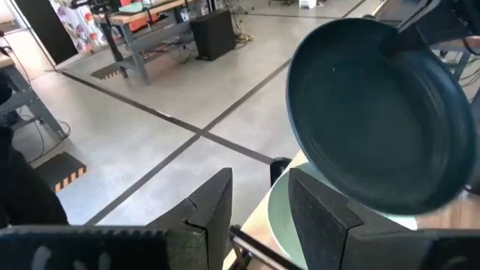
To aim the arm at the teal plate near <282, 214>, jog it 2.0 in right and 7.2 in down.
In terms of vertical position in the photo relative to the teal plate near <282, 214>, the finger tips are further up.
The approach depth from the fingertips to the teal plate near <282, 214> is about 8.4 in.
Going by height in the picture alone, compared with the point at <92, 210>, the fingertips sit higher.
